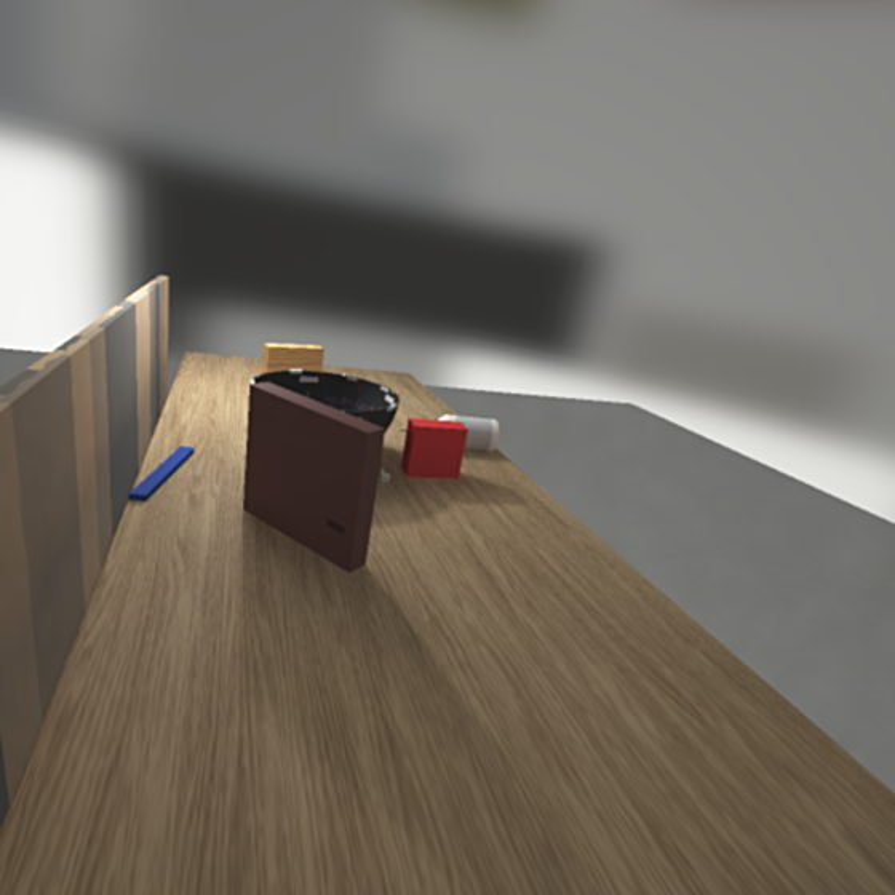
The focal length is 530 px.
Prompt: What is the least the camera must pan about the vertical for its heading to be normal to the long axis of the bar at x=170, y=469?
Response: ~84 degrees.

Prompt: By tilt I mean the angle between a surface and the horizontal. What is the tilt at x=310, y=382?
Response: ~79 degrees.

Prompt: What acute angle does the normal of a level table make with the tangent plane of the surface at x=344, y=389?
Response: ~12 degrees.

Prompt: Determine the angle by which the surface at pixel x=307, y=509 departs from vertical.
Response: ~0 degrees.

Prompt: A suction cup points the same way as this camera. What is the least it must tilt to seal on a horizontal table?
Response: ~71 degrees.

